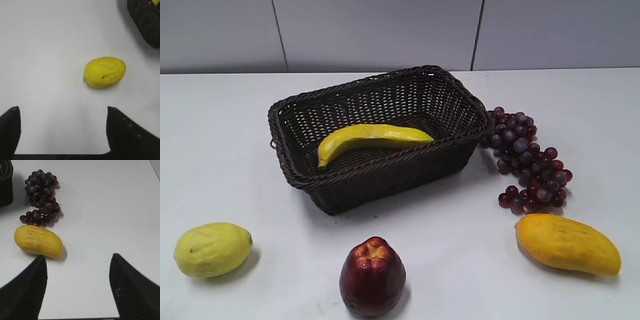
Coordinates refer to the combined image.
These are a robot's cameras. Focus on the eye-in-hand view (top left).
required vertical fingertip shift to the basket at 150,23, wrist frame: 5.4 cm up
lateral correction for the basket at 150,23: right
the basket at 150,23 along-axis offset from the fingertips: 23.9 cm
